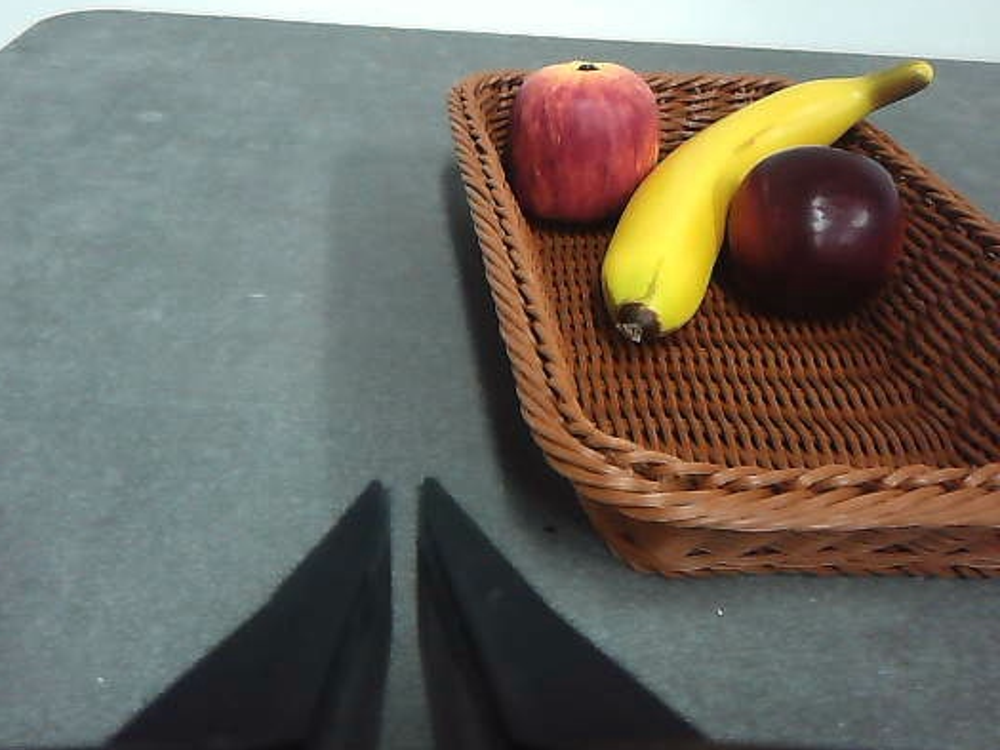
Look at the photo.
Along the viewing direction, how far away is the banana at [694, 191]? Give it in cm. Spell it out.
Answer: thirty-six centimetres
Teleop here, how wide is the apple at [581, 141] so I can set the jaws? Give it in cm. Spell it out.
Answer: seven centimetres
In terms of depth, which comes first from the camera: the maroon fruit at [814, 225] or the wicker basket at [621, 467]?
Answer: the wicker basket
